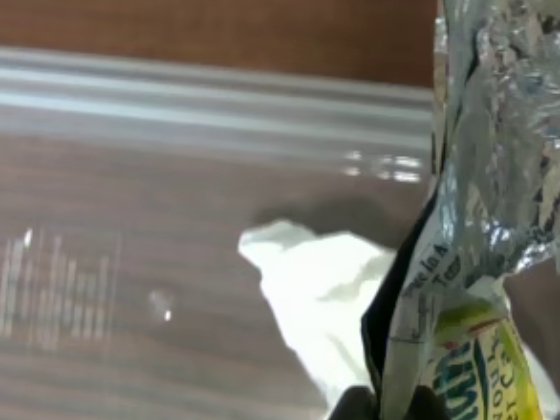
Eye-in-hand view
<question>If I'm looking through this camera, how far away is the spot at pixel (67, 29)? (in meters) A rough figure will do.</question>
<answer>0.25</answer>
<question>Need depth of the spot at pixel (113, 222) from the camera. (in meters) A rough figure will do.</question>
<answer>0.24</answer>
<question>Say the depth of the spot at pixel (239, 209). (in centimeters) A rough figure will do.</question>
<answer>23</answer>
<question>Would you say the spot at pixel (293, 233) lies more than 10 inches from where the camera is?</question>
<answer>no</answer>
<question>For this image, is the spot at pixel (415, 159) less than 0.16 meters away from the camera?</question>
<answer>no</answer>
